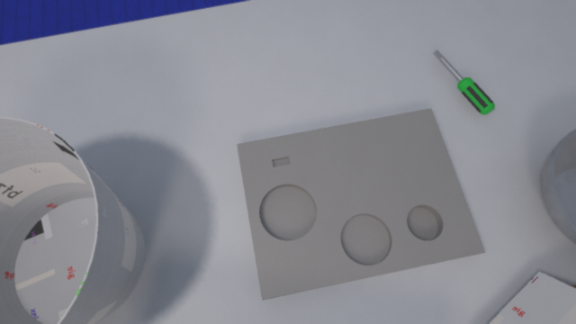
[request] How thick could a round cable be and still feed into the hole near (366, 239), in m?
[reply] 0.043
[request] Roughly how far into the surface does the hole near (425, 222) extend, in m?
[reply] 0.011
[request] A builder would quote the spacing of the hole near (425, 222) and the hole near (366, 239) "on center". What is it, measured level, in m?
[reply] 0.052
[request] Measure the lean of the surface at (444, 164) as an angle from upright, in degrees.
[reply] 90
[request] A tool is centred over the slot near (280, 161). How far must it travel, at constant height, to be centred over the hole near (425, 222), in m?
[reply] 0.134
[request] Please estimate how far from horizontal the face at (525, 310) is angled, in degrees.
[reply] 50
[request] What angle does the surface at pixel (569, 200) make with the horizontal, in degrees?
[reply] 0
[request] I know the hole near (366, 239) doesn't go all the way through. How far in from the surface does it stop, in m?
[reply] 0.007
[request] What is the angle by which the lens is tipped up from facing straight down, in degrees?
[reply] 19
